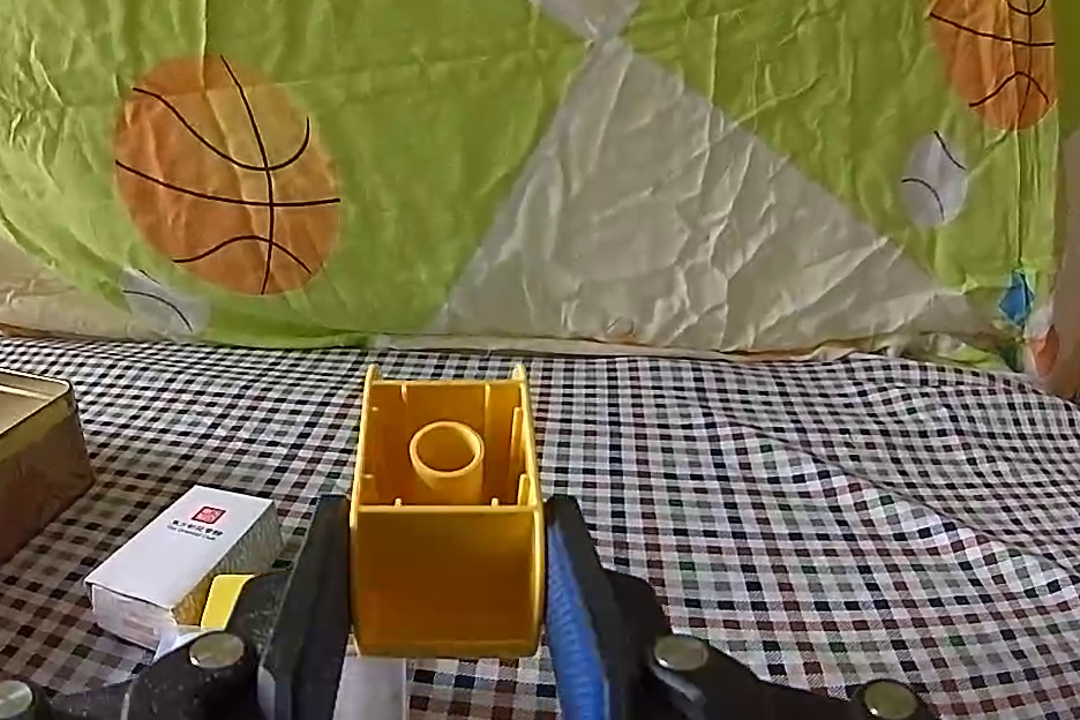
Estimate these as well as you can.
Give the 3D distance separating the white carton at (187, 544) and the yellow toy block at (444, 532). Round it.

around 7 inches

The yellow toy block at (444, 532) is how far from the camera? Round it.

around 4 inches

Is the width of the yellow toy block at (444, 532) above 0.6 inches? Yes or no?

yes

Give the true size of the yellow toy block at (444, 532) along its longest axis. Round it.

around 2 inches

